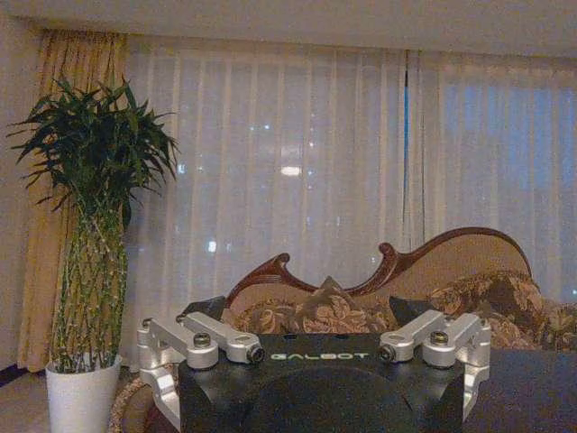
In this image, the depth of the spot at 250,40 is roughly 2.5 meters.
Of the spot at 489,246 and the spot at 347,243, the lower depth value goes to the spot at 489,246.
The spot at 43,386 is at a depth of 2.2 meters.
